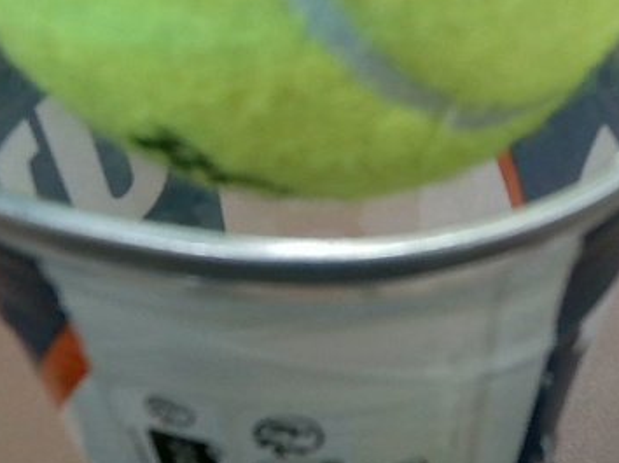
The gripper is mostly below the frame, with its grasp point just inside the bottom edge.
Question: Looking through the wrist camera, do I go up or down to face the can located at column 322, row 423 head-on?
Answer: Up

